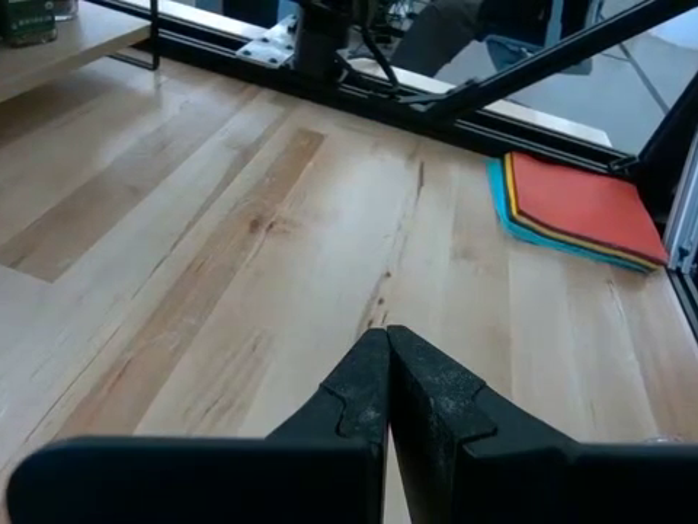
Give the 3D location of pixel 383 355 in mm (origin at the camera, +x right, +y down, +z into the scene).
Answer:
(6, 17, 87)

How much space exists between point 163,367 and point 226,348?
3.3 centimetres

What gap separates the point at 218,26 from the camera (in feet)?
1.851

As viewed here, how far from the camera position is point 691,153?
1.388 ft

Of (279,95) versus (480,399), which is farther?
(279,95)

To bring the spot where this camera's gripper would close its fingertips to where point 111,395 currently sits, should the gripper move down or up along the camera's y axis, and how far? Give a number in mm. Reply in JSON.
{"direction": "down", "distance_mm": 43}

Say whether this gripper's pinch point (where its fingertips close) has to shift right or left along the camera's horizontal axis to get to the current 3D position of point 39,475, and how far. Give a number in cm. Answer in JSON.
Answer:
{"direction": "left", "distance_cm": 3.1}

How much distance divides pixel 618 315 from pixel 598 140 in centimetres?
30.9

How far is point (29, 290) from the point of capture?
253mm

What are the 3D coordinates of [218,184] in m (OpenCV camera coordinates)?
(-0.101, -0.060, 0.362)

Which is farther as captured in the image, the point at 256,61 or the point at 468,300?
the point at 256,61

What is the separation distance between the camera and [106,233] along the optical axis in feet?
0.975

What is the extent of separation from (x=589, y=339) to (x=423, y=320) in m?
0.118

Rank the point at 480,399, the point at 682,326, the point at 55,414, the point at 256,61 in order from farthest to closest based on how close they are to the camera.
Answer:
the point at 256,61, the point at 682,326, the point at 55,414, the point at 480,399

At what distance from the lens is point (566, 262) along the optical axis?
15.05 inches

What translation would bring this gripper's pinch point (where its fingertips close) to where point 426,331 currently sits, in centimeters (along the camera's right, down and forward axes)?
(4.1, 2.3, 18.5)

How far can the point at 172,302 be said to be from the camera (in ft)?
0.881

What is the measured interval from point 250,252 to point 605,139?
48.5 centimetres

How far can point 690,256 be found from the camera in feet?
1.332

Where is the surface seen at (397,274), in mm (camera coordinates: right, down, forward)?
(34, 9, 328)

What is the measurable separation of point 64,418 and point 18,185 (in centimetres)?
18.8

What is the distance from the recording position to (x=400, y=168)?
440mm

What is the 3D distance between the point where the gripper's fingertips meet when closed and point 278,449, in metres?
0.076

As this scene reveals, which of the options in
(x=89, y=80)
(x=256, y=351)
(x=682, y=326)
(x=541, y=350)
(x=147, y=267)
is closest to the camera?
(x=256, y=351)

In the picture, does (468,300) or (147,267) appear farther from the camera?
(468,300)

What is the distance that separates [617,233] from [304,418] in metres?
0.411

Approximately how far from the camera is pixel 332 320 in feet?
0.933
